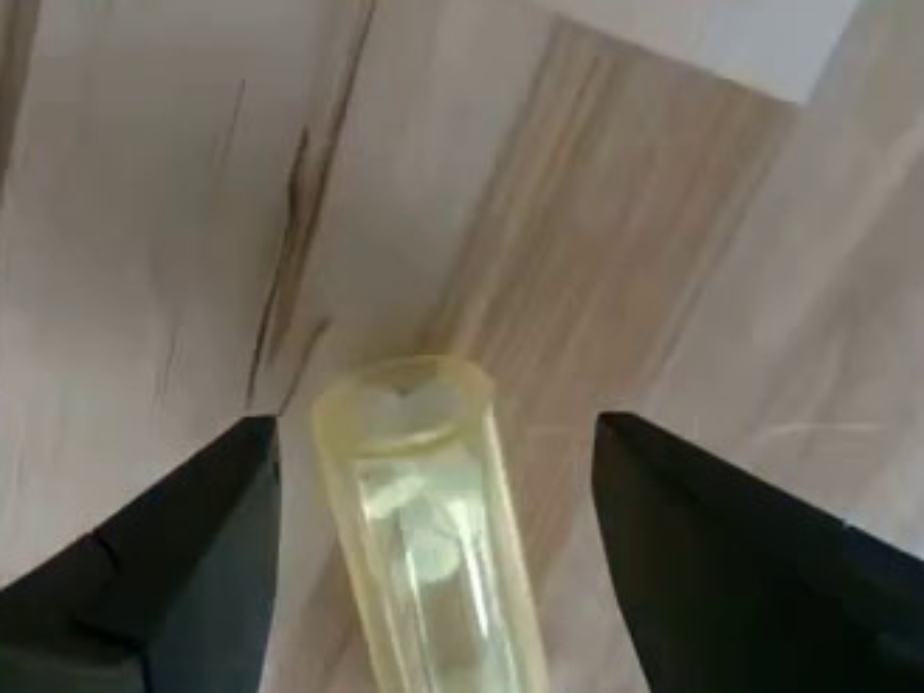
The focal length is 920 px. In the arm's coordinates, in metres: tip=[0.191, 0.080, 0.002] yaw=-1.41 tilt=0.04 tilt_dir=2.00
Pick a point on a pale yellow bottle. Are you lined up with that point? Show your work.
Pale yellow bottle: pixel (432, 562)
Where the gripper would land: (447, 407)
Offset right in the picture ~ -0.002 m
Offset up in the picture ~ -0.022 m
Picture right, in the arm's axes = (cos(yaw), sin(yaw)) = (cos(-1.41), sin(-1.41)) = (0.160, -0.987)
Picture up, in the arm's axes = (-sin(yaw), cos(yaw)) = (0.987, 0.160)
Move = offset right * picture right + offset up * picture up = -0.002 * (0.160, -0.987) + (-0.022) * (0.987, 0.160) = (-0.022, -0.002) m
Target = tip + move = (0.191, 0.080) + (-0.022, -0.002) = (0.169, 0.078) m
Distance to move = sqrt((-0.022)**2 + (-0.002)**2) = 0.022 m
Lined up (within 0.02 m)? 0.022 >= 0.02, so no
